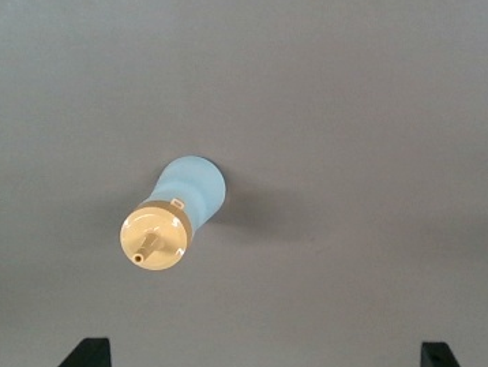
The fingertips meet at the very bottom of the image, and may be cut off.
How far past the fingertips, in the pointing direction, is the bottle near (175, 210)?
~26 cm

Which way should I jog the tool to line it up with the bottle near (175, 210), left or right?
Left

